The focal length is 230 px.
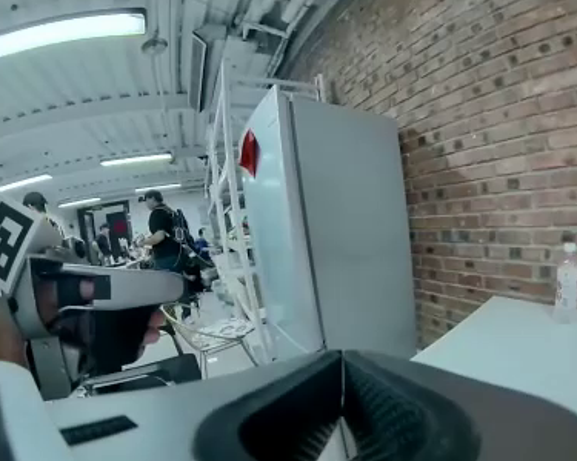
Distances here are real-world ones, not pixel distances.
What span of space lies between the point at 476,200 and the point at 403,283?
1.453 feet

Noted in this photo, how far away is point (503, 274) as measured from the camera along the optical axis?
1.855ft

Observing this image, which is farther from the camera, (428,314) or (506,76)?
(428,314)

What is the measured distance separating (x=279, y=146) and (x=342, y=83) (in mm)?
924

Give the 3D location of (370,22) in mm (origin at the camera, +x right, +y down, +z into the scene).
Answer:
(362, -1107, 930)

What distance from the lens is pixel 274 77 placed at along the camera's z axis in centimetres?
199.9

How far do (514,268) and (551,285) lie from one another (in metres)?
0.14

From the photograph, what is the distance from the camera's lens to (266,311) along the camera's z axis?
1.11 meters

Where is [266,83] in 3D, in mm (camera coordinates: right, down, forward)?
(-156, -843, 1246)

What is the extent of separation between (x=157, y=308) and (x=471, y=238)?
905mm

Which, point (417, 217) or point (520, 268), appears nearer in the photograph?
point (520, 268)

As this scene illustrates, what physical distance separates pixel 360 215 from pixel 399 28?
0.91 meters

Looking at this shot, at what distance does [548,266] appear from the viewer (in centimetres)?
42.2

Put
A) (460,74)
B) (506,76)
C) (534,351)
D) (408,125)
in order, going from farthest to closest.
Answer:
(408,125) → (460,74) → (506,76) → (534,351)

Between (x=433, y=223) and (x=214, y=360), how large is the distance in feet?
6.61

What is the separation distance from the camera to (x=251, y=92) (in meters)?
1.24

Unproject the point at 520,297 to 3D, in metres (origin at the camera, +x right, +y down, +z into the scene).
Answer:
(0.749, 0.231, 0.510)

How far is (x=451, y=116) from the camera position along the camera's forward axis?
26.21 inches

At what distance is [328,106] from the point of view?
717mm

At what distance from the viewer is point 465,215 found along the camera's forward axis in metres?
0.69

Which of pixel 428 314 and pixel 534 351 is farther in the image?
pixel 428 314

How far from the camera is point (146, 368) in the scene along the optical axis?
0.80 meters

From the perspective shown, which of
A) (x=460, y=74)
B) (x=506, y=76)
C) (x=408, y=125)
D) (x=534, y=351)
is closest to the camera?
(x=534, y=351)
